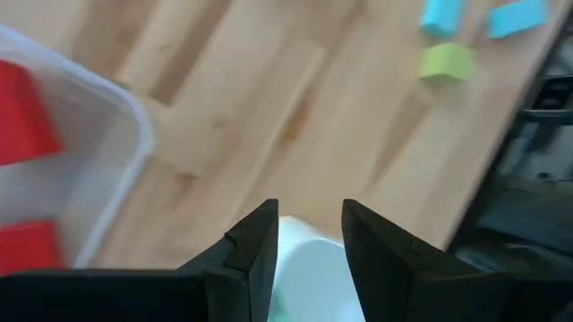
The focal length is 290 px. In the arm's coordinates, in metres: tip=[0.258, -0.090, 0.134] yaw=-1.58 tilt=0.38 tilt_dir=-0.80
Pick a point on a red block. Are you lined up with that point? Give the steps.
Red block: at (29, 138)
Where the gripper would land: (253, 171)
Offset right in the picture ≈ -0.147 m
Offset up in the picture ≈ 0.030 m
Picture right, in the arm's axes = (cos(yaw), sin(yaw)) = (cos(-1.58), sin(-1.58)) = (-0.009, -1.000)
Picture up, in the arm's axes = (-sin(yaw), cos(yaw)) = (1.000, -0.009)
Move = offset right × picture right + offset up × picture up = -0.147 × (-0.009, -1.000) + 0.030 × (1.000, -0.009) = (0.031, 0.147) m
Target = tip + move = (0.258, -0.090) + (0.031, 0.147) = (0.289, 0.057) m
Distance to move = √(0.031² + 0.147²) = 0.150 m
Lined up (within 0.02 m)? 0.150 ≥ 0.02, so no
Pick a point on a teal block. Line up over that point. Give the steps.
Teal block: at (524, 14)
Where the gripper would land: (253, 171)
Offset right in the picture ≈ 0.279 m
Offset up in the picture ≈ 0.158 m
Picture right, in the arm's axes = (cos(yaw), sin(yaw)) = (cos(-1.58), sin(-1.58)) = (-0.009, -1.000)
Picture up, in the arm's axes = (-sin(yaw), cos(yaw)) = (1.000, -0.009)
Move = offset right × picture right + offset up × picture up = 0.279 × (-0.009, -1.000) + 0.158 × (1.000, -0.009) = (0.155, -0.280) m
Target = tip + move = (0.258, -0.090) + (0.155, -0.280) = (0.413, -0.370) m
Distance to move = √(0.155² + (-0.280)²) = 0.320 m
Already lined up (within 0.02 m)? 0.320 ≥ 0.02, so no
